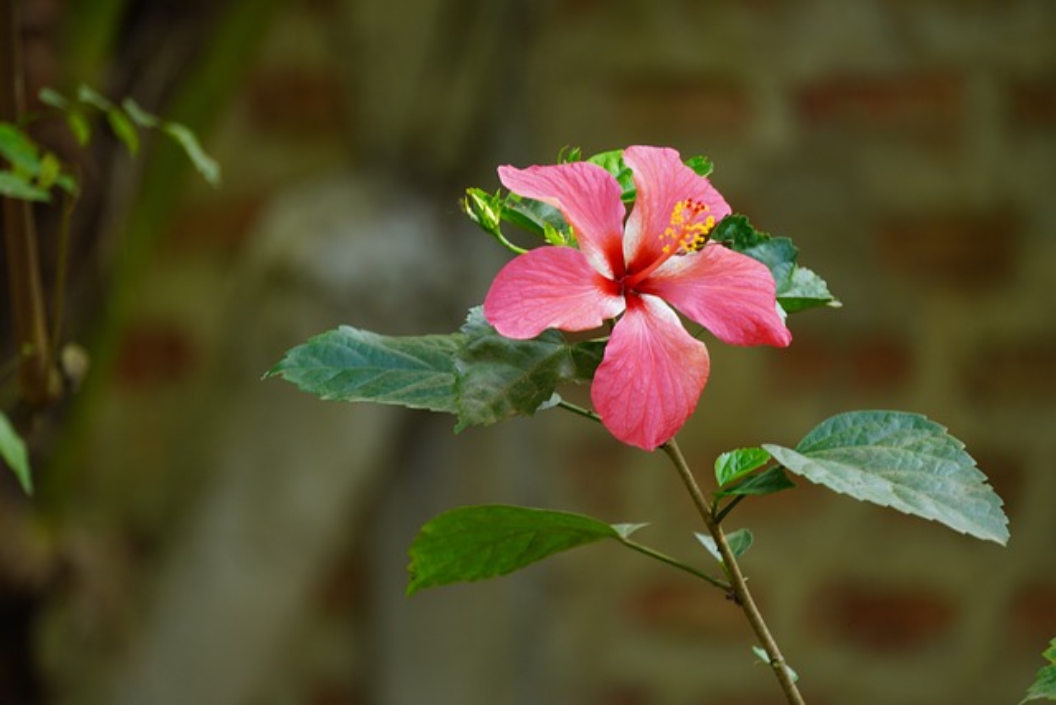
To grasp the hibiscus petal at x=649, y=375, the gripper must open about 3.5 cm.
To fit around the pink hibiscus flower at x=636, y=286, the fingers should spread 9.2 cm.
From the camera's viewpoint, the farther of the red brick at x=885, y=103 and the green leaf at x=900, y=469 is the red brick.
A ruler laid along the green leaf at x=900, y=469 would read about 9.0 cm.
